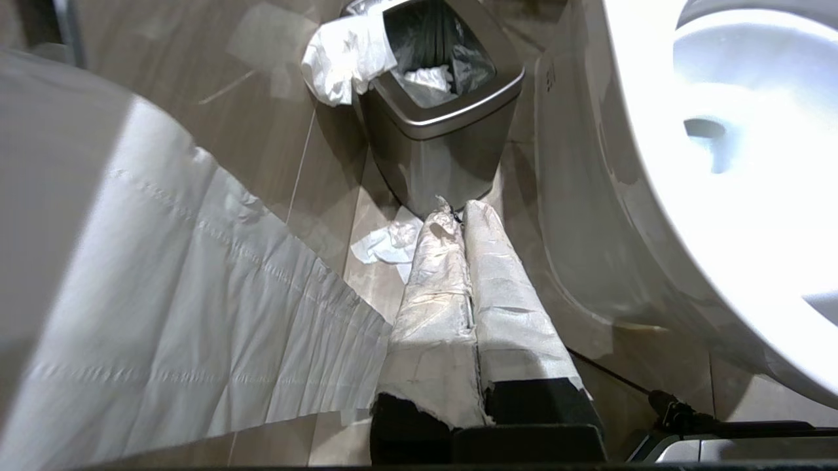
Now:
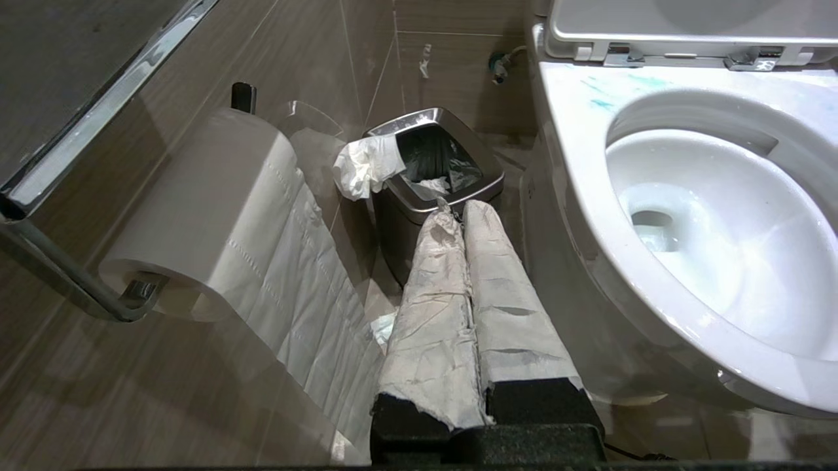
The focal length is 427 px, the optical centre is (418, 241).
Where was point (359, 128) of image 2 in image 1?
[335, 2]
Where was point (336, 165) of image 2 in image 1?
[306, 61]
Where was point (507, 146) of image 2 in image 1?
[522, 17]
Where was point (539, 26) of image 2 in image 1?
out of view
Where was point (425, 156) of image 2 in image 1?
[423, 39]
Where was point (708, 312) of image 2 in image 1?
[788, 297]
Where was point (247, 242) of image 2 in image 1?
[89, 345]
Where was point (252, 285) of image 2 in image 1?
[122, 402]
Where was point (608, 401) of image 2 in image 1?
[609, 322]
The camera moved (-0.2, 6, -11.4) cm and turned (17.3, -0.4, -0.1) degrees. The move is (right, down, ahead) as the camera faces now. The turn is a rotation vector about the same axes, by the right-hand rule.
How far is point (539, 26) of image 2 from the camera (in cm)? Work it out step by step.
Same point in image 1: out of view, so can't triangulate
Estimated depth ≈ 61.8 cm
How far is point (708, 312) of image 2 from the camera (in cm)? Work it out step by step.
Same point in image 1: (788, 297)
Lens distortion: small
Without the rotation = (788, 297) rotated by (-17.3, 0.4, 0.1) degrees = (828, 440)
Shift in y = 440 - 312 = 128 px
Pixels from centre = 440 - 241 = 199 px
Depth = (focal length * move down - pixels from centre * move ahead) / shift = (427 * 6 - 199 * (-11.4)) / 128 = (2562 - (-2268.6)) / 128 = 4830.6 / 128 = 37.7 cm
